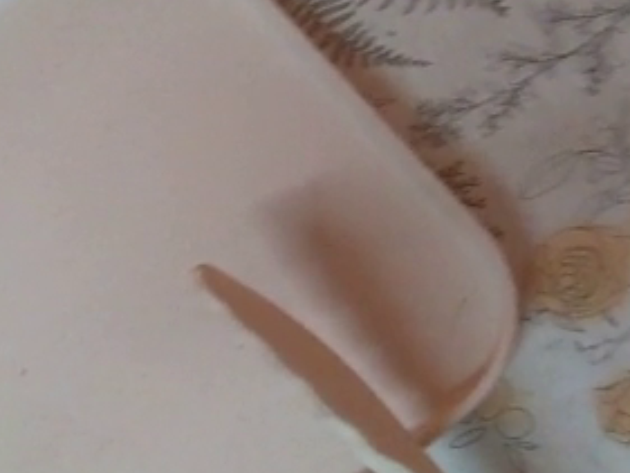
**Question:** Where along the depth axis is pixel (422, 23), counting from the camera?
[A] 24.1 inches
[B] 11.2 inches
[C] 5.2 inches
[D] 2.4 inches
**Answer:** [B]

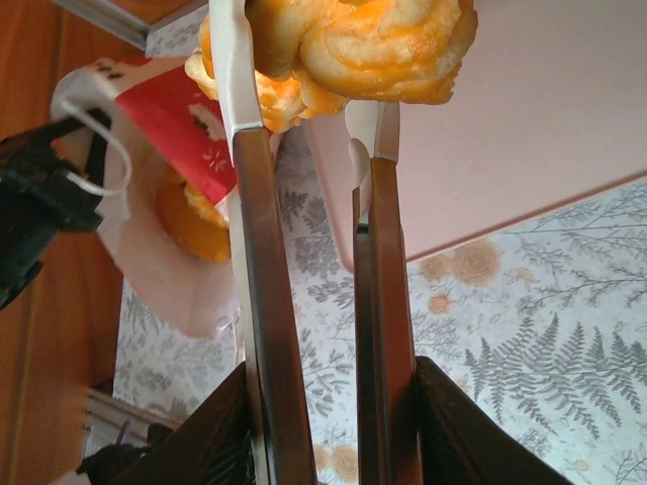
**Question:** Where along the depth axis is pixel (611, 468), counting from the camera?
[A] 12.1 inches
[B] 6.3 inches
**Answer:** [A]

